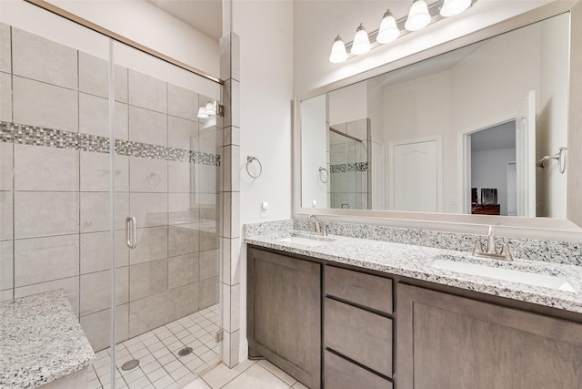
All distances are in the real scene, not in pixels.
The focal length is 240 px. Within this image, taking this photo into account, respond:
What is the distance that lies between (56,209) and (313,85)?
82.6 inches

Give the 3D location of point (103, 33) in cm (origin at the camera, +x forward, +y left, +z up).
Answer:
(133, 105, 90)

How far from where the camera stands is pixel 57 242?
1.50 meters

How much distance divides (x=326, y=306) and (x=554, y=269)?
41.6 inches

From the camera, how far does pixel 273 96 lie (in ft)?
6.75

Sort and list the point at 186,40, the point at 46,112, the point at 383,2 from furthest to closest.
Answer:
the point at 186,40 > the point at 383,2 > the point at 46,112

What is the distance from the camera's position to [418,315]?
3.42 ft

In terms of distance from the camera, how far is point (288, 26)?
2227 millimetres

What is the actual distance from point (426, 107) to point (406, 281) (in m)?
1.15

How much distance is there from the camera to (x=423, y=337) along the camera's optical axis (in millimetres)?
1029

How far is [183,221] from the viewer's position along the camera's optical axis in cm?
183

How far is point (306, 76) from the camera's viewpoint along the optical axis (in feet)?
7.17

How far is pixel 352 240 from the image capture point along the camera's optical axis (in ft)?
5.84

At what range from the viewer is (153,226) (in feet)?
5.48

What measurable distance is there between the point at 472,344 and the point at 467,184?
2.92 feet

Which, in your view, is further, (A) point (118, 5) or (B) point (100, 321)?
(A) point (118, 5)

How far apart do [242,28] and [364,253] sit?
1843 millimetres

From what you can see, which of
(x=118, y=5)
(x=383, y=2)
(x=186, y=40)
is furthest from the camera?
(x=186, y=40)

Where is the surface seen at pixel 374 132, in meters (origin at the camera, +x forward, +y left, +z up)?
(1.81, -0.64, 0.47)

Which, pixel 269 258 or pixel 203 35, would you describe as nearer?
pixel 269 258

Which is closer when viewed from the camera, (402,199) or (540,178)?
(540,178)

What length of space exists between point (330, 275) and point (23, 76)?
2.09 metres

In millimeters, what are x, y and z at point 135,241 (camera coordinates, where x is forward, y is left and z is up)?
(1555, 1023, -310)
